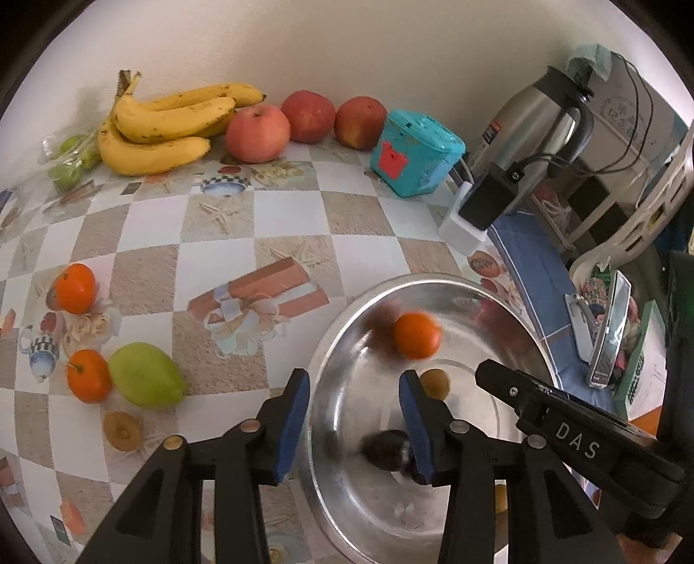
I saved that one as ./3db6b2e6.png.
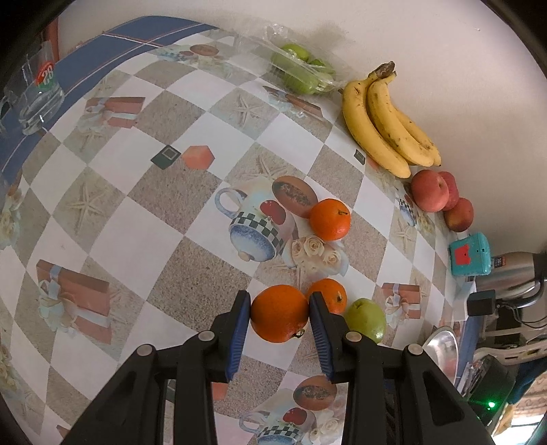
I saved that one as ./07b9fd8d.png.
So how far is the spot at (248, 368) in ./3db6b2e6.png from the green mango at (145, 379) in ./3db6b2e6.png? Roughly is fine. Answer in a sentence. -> It comes to 7 centimeters.
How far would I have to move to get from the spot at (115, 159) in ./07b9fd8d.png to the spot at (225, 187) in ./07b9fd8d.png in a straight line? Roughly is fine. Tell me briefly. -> 12 centimeters
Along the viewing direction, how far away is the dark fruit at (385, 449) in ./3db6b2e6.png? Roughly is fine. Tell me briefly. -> Somewhere near 15 centimeters.
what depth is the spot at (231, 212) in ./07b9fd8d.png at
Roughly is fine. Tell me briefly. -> Depth: 18 centimeters.
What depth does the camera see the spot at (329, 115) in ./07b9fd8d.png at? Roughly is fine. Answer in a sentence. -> I'd say 27 centimeters.
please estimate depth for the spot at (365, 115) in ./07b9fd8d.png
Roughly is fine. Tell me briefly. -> 25 centimeters or so.
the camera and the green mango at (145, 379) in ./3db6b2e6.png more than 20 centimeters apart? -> No.
